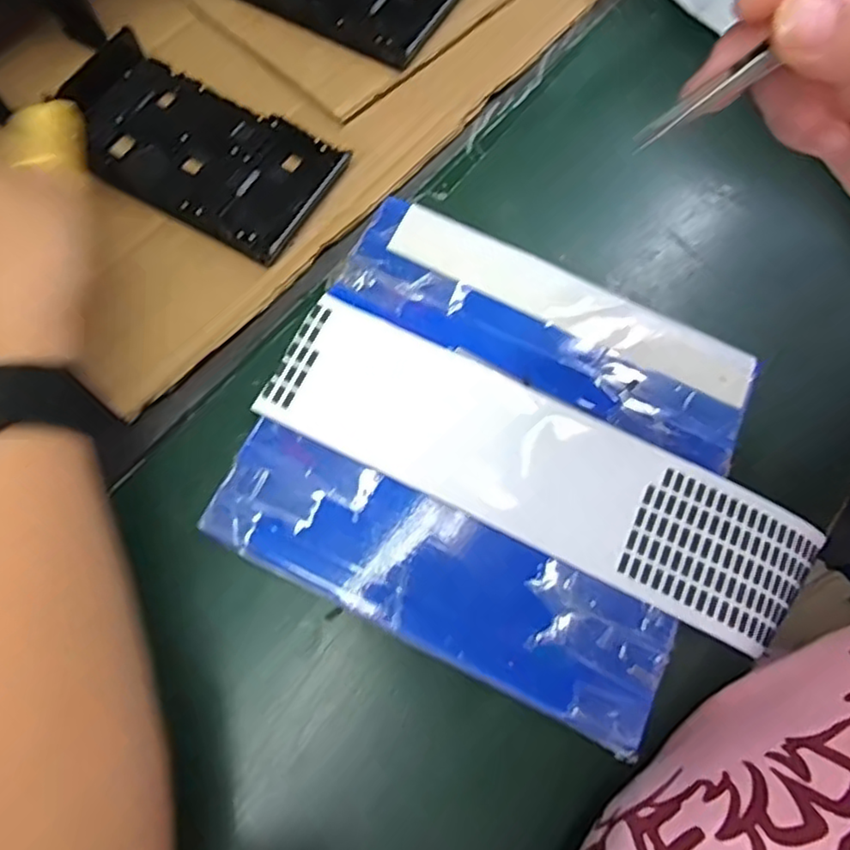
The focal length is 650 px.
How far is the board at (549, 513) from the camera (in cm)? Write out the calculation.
Endpoints: (285, 347), (786, 615)
Actual span ≈ 25.5 cm
Span in pixels = √((786 − 285)² + (615 − 347)²) = 568 px
Distance from the camera = focal length × actual span / span in pixels = 650 × 25.5 / 568 = 29.2 cm
